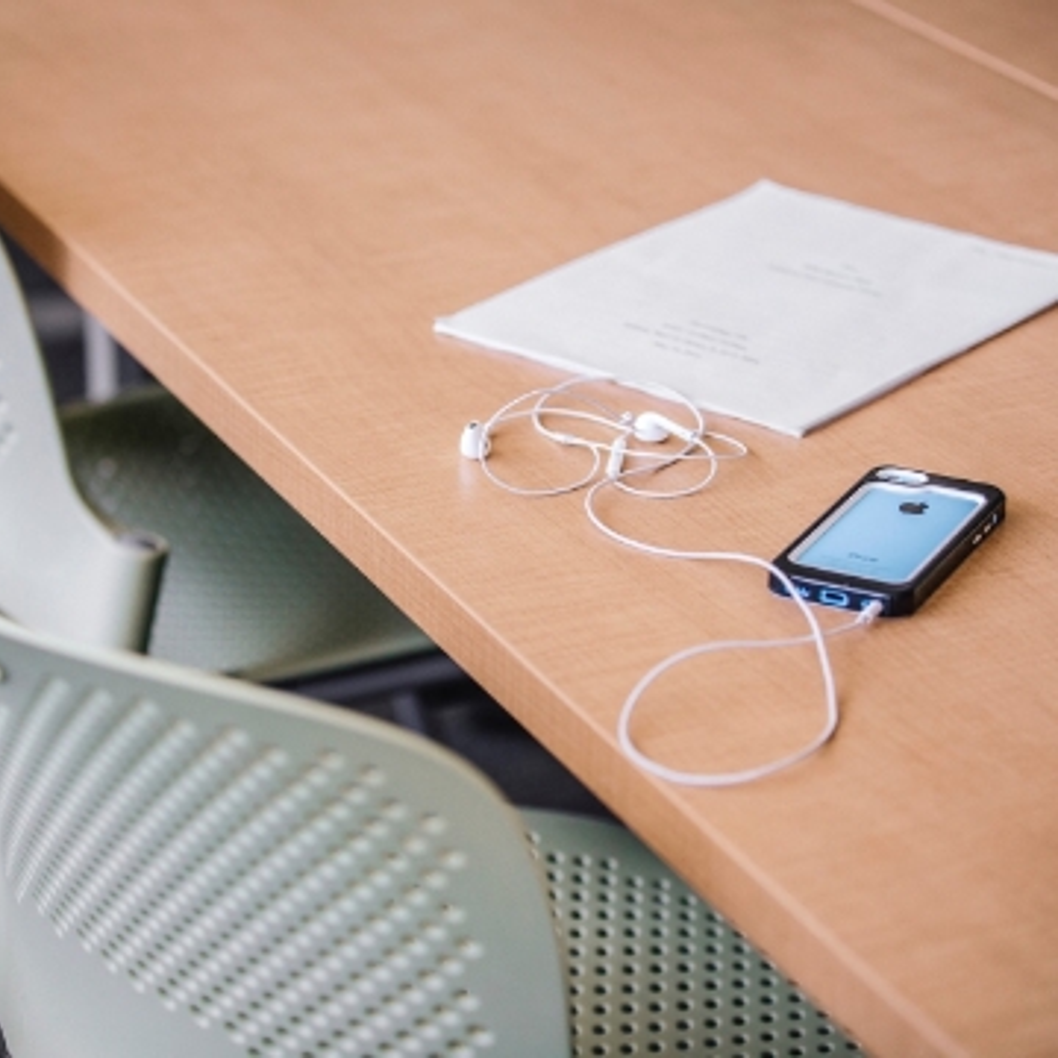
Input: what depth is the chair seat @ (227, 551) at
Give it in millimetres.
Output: 1886 millimetres
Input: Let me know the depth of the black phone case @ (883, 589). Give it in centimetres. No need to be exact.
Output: 130 centimetres
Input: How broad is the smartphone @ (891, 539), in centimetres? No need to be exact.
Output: 7 centimetres
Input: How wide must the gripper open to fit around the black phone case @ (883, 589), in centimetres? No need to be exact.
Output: 7 centimetres
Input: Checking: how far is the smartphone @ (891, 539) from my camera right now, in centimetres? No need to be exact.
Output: 134 centimetres
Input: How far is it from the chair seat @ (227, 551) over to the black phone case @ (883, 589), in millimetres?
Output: 670 millimetres
